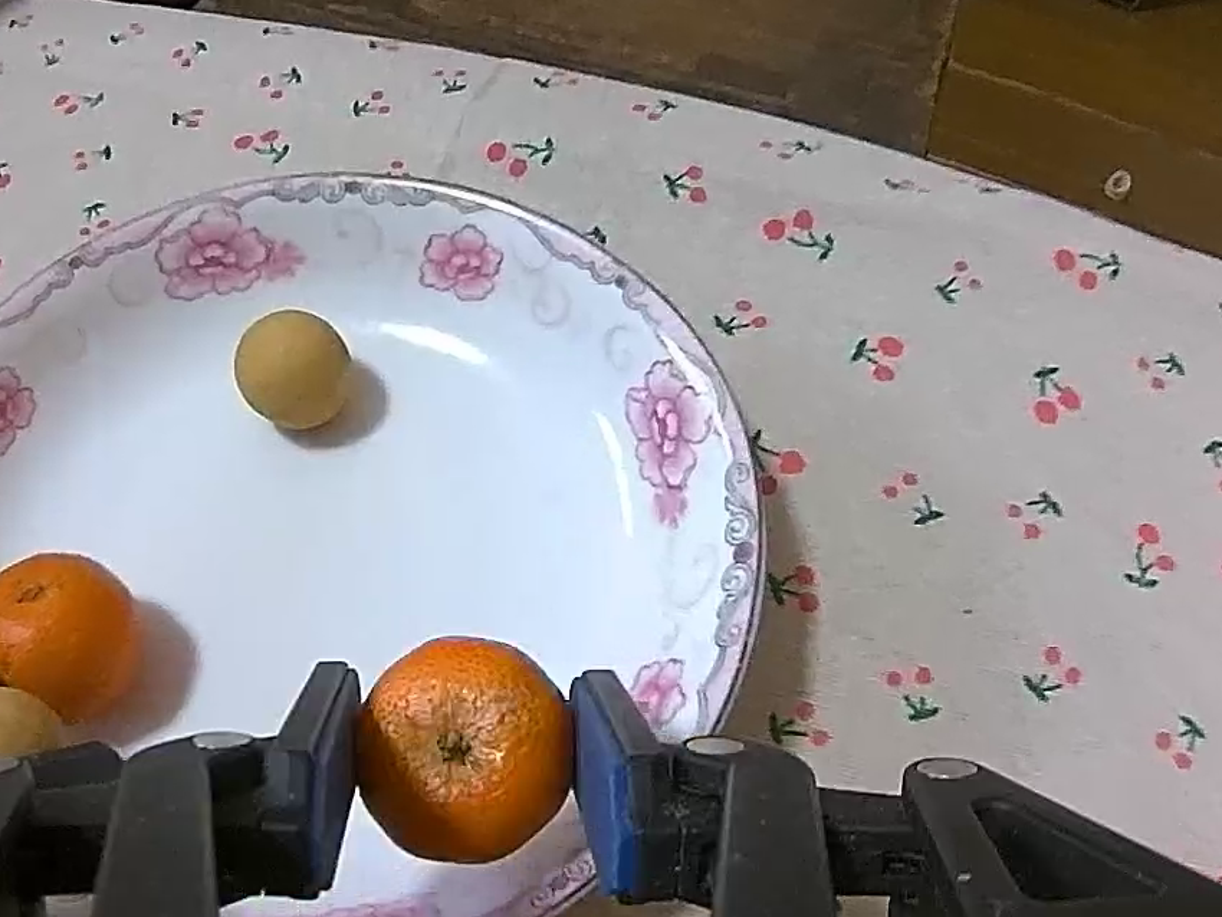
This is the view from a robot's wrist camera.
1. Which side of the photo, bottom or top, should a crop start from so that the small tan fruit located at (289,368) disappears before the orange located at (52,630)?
top
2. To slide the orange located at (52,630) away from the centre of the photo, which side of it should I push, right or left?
right
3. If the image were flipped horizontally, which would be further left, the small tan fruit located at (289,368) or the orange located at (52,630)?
the small tan fruit
